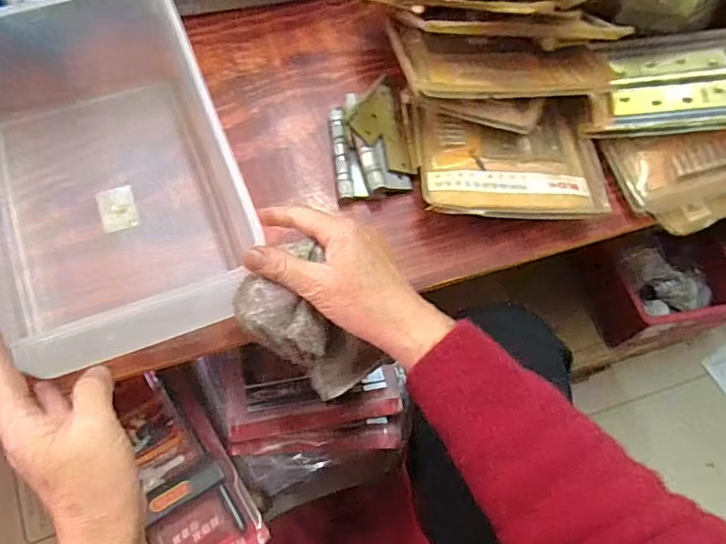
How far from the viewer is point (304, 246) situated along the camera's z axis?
386 millimetres

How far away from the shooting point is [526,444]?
1.066ft

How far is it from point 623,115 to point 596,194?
0.340 ft

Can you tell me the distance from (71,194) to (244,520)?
0.36 metres

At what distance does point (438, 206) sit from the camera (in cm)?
47.5

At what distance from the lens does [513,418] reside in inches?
12.98

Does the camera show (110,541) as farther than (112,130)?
No

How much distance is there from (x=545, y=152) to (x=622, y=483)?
12.12 inches

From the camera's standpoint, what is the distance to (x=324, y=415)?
0.57 meters

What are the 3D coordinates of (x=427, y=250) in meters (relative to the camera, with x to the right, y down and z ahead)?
(0.058, -0.019, 0.502)

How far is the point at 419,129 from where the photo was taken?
53.4 cm

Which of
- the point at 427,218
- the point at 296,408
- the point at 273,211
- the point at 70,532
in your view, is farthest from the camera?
the point at 296,408

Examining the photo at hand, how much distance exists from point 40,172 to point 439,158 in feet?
1.22

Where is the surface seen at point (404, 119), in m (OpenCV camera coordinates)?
(0.039, -0.148, 0.540)

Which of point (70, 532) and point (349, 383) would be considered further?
point (349, 383)

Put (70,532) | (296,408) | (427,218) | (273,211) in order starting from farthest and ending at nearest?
(296,408) → (427,218) → (273,211) → (70,532)

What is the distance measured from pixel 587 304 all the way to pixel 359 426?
1.159ft

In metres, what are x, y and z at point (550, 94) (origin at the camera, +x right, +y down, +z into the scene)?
(0.171, -0.162, 0.522)

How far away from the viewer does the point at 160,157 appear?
0.52m

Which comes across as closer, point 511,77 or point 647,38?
point 511,77

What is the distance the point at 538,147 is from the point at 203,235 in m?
0.32

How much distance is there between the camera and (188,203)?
497 mm

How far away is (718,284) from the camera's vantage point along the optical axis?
722 mm
